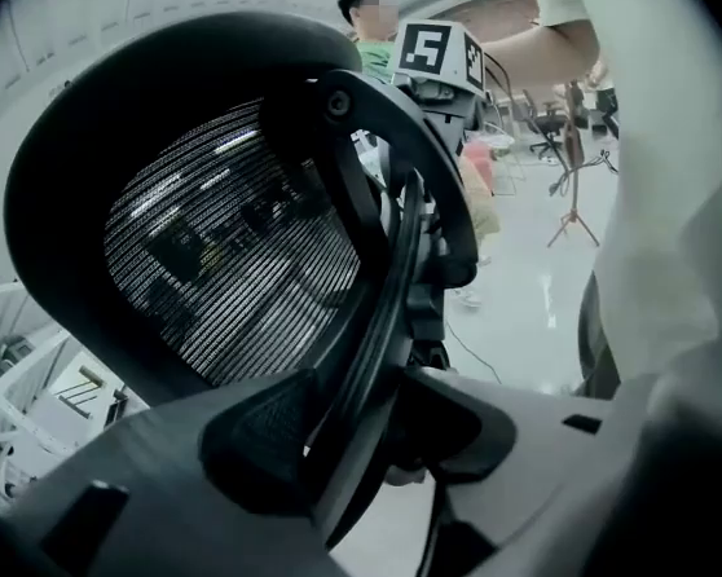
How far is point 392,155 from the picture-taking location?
8.43 inches

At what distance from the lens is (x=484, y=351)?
38.77 inches

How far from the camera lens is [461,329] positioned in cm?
114.0

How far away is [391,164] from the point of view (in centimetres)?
22.0

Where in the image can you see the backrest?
(229, 268)

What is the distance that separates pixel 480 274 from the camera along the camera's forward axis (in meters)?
1.287
